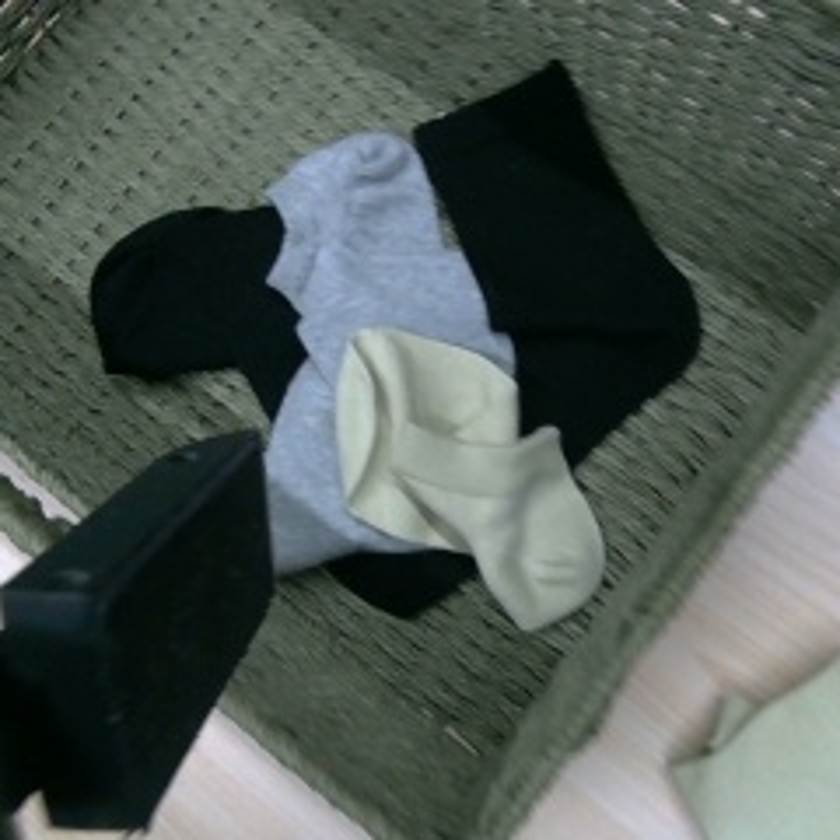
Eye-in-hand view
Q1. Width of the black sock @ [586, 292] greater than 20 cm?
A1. No.

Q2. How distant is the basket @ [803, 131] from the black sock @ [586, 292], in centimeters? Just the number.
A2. 9.9

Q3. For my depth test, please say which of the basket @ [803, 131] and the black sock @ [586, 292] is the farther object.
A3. black sock

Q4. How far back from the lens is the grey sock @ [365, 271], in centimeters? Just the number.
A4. 31.1

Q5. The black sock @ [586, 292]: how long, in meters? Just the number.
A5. 0.149

